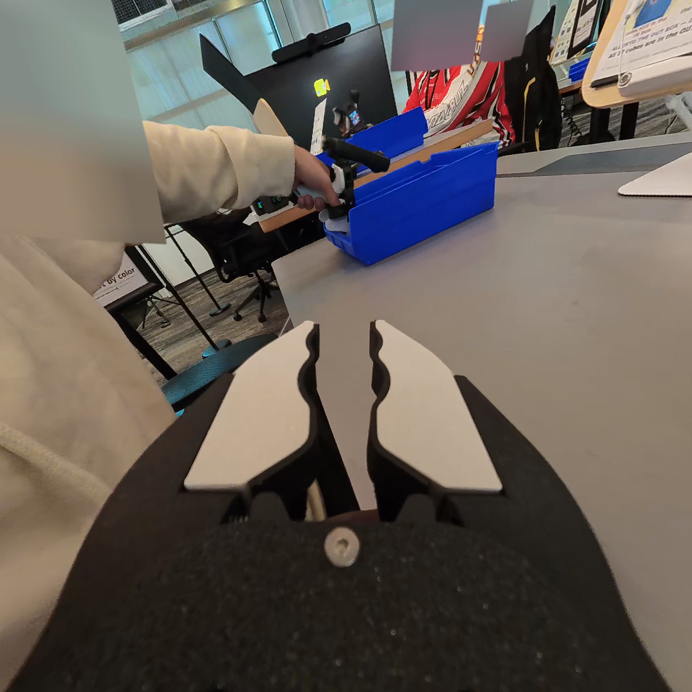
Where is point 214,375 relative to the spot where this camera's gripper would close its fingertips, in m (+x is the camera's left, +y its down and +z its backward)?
(0.215, 0.057, -0.334)

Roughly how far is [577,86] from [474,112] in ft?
5.539

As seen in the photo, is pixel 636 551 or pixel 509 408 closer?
pixel 636 551

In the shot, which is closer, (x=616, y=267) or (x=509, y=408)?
(x=509, y=408)

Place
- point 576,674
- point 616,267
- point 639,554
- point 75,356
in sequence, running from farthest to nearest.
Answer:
1. point 616,267
2. point 75,356
3. point 639,554
4. point 576,674

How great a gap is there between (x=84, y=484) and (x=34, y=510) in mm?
24

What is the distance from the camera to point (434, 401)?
3.31 inches

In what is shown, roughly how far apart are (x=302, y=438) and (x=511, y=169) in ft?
2.879

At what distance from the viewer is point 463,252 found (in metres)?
0.433

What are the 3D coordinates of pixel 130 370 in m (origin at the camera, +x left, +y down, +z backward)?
(0.209, 0.024, -0.281)

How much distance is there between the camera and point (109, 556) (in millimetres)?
51

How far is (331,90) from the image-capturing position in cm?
337.5

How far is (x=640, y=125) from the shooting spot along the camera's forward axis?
2.692 m

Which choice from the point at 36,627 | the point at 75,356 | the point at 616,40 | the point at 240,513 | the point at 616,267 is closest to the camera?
the point at 240,513

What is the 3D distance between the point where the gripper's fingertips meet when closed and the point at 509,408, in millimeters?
142

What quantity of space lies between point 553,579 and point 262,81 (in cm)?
438.9

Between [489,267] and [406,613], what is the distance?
398 mm

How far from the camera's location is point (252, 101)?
3.755 ft

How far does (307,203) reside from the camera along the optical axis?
21.72 inches

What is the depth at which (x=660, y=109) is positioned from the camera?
9.432ft

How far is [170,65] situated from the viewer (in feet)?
12.294

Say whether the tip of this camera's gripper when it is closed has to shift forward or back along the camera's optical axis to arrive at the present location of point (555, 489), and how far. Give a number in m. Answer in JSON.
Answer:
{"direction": "back", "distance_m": 0.081}

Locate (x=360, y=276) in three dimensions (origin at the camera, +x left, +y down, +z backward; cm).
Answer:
(-2.6, -11.9, -50.0)

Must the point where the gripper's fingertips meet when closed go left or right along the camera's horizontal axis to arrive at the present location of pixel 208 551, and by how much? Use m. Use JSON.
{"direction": "left", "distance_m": 0.022}

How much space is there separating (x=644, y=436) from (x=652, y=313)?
0.405ft

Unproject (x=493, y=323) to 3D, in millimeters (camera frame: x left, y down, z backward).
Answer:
(-143, -22, -282)

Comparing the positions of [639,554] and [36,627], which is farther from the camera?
[36,627]
